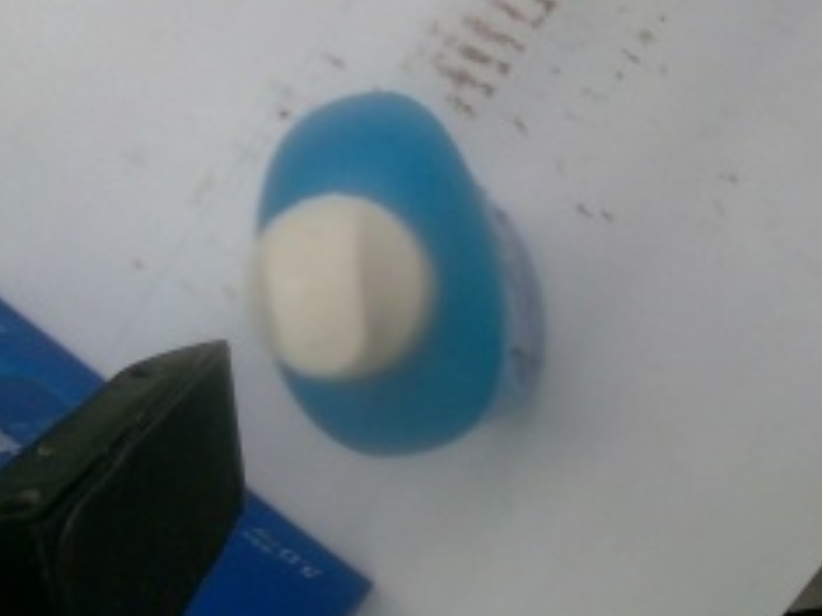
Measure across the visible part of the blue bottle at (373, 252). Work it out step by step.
Real size ≈ 7.7 cm
Opposite edges: (306, 117), (464, 433)
Size in pixels = √((464 - 306)² + (433 - 117)²) = 353 px
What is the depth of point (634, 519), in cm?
31.0
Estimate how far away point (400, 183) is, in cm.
14.9
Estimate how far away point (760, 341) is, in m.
0.304
